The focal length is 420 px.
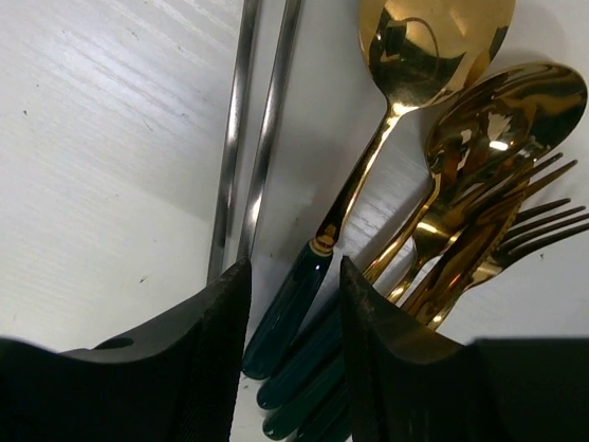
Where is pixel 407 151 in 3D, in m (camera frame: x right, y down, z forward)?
(0.037, -0.022, 0.133)

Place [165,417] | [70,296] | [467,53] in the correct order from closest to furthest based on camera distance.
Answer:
[165,417]
[467,53]
[70,296]

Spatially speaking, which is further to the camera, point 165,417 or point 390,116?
point 390,116

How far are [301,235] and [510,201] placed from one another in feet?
0.235

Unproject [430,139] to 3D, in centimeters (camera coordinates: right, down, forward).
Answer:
(4.2, -2.5, 12.5)

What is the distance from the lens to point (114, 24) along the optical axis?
0.377 ft

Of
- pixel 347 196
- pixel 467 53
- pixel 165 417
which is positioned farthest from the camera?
pixel 347 196

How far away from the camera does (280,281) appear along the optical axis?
167mm

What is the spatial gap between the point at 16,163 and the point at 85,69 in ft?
0.145

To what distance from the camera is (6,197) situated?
0.148 meters

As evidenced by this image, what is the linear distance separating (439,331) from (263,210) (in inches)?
3.79

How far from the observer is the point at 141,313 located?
18.0 centimetres

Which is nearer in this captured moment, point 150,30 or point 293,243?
point 150,30

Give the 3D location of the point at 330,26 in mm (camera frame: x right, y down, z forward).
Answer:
(10, -53, 113)

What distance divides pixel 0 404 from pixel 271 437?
206 mm

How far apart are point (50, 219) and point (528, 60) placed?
166mm

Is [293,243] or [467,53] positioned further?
[293,243]

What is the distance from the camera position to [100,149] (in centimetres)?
13.6

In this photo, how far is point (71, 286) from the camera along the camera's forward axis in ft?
0.563

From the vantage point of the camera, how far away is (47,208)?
15.0cm

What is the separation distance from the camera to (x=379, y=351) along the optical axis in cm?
7.0

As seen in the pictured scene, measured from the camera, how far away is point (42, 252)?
0.162 meters

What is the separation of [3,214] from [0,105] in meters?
0.043
